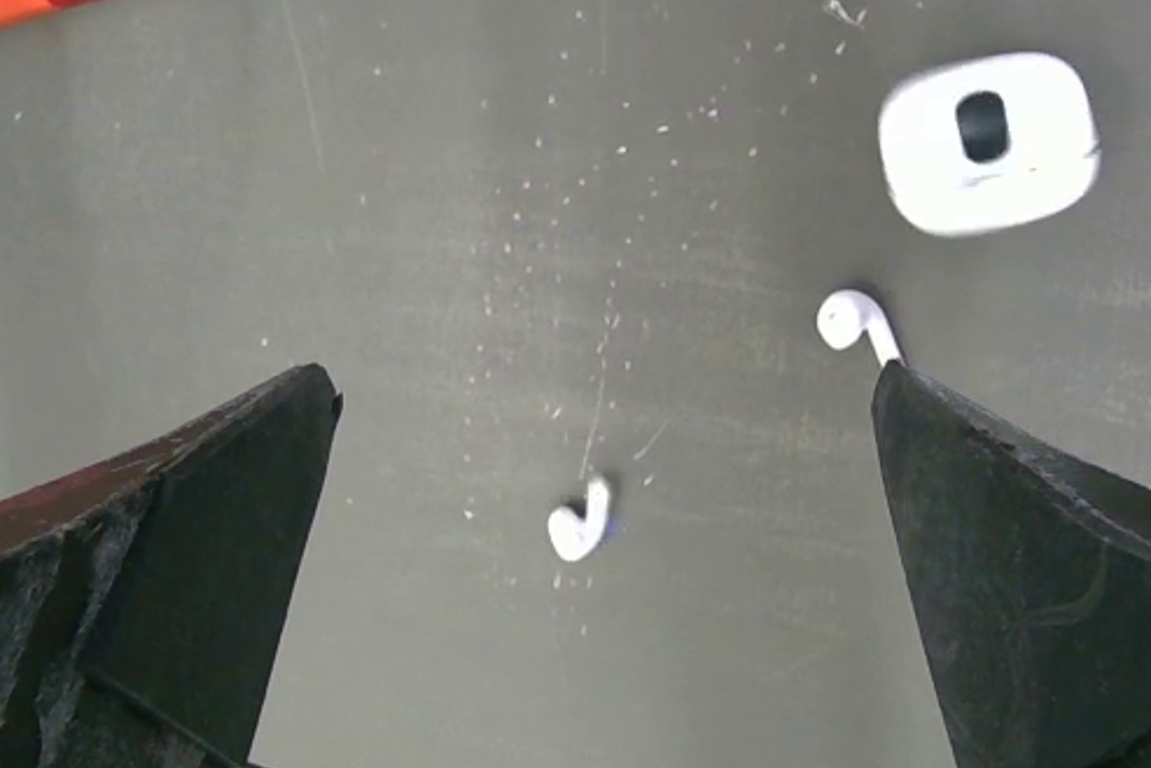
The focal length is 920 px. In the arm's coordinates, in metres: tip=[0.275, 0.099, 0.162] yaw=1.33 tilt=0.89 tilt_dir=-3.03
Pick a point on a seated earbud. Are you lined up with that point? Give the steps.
Seated earbud: pixel (850, 316)
Where the gripper would land, going straight down: (793, 299)
Error right in the image ≈ 0.019 m
Error up in the image ≈ -0.003 m
Image right, in the arm's axes = (cos(yaw), sin(yaw)) = (cos(1.33), sin(1.33)) = (0.238, 0.971)
Image up, in the arm's axes = (-sin(yaw), cos(yaw)) = (-0.971, 0.238)
Move = error right * image right + error up * image up = 0.019 * (0.238, 0.971) + (-0.003) * (-0.971, 0.238) = (0.007, 0.018) m
New position = tip + move = (0.275, 0.099) + (0.007, 0.018) = (0.282, 0.117) m
Distance to move = sqrt(0.007^2 + 0.018^2) = 0.019 m
Lined up (within 0.02 m)? 0.019 < 0.02, so yes
